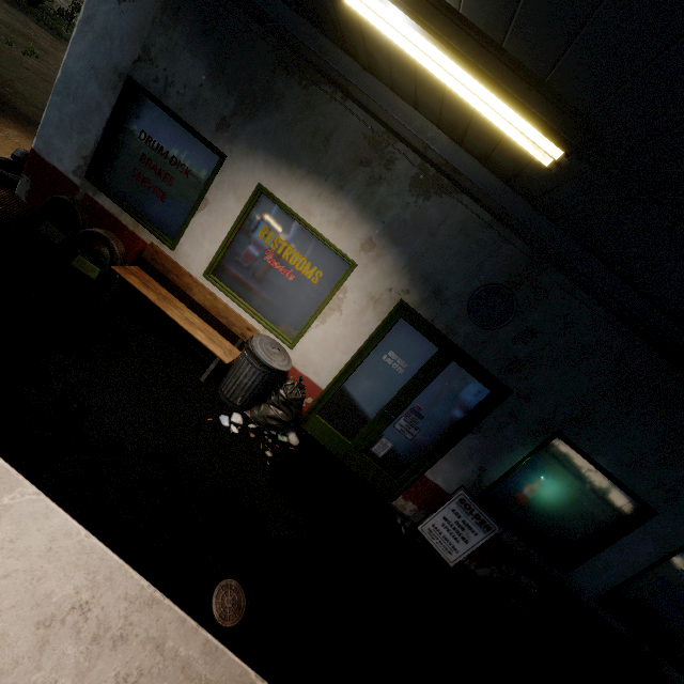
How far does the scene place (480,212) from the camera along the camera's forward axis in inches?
164

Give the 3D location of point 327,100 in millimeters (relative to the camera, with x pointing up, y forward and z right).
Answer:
(2978, 4227, -178)

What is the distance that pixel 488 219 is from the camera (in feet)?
13.7

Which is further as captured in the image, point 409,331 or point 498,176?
point 409,331

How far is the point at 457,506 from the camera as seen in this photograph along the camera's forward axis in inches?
188

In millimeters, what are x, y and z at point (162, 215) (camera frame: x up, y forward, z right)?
(1878, 5070, -2654)

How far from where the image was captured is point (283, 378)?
192 inches

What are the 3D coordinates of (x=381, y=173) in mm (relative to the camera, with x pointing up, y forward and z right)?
(2115, 4297, 490)

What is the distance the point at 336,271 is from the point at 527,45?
313cm

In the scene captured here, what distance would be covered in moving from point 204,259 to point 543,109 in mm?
4387

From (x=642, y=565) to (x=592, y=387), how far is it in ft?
9.07

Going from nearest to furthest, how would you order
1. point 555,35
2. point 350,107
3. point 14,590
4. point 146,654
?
point 555,35 < point 14,590 < point 146,654 < point 350,107

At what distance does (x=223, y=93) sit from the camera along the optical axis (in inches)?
175

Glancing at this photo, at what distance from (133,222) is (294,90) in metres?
3.01

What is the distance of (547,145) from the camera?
87.0 inches

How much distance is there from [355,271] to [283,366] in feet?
5.25

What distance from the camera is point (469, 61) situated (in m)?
2.18

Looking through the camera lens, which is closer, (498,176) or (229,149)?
(498,176)

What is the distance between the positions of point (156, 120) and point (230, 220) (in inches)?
67.1

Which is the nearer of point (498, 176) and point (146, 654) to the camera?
point (146, 654)

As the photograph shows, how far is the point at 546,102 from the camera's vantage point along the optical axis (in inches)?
83.7

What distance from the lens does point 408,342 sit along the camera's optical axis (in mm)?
4816

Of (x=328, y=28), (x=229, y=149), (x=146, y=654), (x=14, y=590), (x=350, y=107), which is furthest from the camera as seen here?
(x=229, y=149)
